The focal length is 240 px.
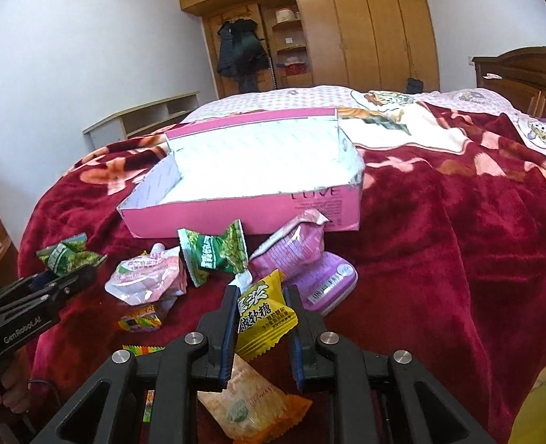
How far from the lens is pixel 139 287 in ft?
0.550

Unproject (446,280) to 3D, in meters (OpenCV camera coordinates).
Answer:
(0.129, 0.041, 0.142)

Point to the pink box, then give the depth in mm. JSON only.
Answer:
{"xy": [246, 210], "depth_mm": 226}

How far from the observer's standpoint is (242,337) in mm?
90

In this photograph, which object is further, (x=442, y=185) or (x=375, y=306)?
(x=442, y=185)

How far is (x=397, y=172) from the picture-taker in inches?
10.78

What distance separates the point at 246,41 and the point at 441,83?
2.512 meters

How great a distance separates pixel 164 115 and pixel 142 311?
1910 mm

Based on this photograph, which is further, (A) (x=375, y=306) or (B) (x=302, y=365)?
(A) (x=375, y=306)

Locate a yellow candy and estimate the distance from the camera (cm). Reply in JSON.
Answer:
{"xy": [262, 315], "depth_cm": 8.9}

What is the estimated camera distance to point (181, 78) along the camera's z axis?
2.326 metres

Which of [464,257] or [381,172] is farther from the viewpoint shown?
[381,172]

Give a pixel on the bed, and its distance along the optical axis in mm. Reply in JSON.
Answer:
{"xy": [439, 241], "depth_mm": 175}

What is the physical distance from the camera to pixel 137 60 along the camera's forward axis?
1.619m

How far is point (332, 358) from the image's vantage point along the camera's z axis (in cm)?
6.8

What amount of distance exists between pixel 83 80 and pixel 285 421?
6.767ft

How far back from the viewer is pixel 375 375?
0.196 ft

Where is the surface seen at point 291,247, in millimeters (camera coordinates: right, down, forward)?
(12, 17, 159)

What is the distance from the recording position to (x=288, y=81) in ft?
9.071

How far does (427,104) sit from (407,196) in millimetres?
635
